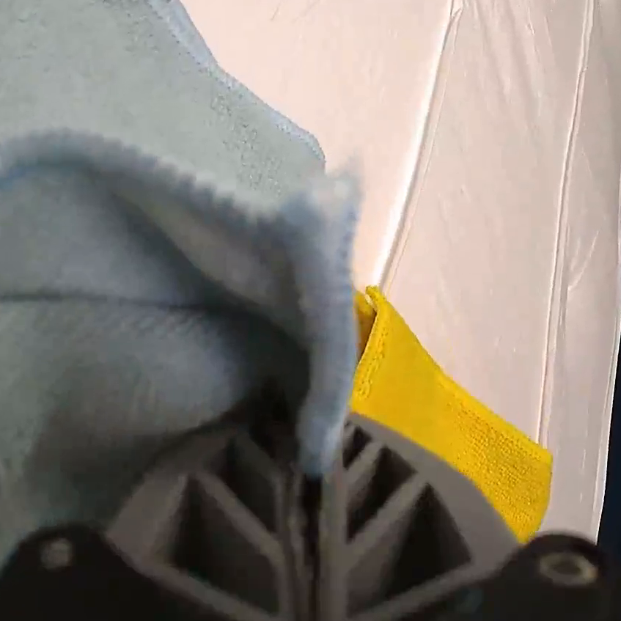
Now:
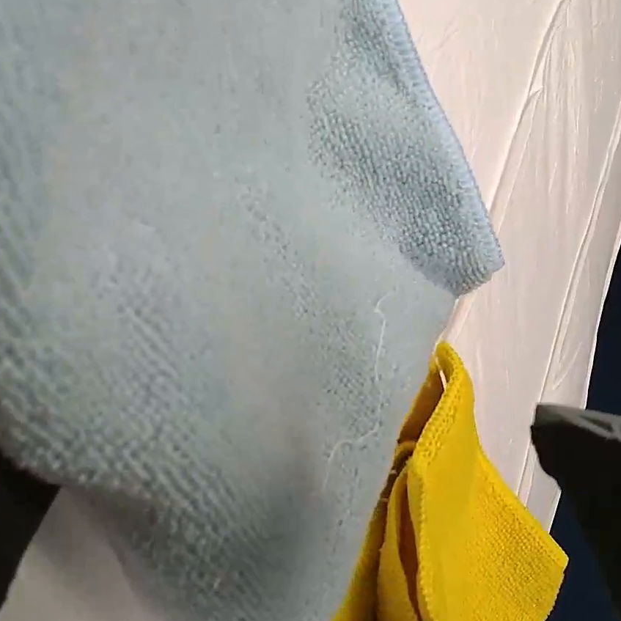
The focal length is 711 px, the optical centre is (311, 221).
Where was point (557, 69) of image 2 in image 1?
out of view
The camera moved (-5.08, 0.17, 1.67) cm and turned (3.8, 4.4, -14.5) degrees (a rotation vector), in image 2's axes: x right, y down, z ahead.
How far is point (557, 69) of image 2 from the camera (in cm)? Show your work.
Match in image 1: out of view, so can't triangulate
Estimated depth: about 47.6 cm
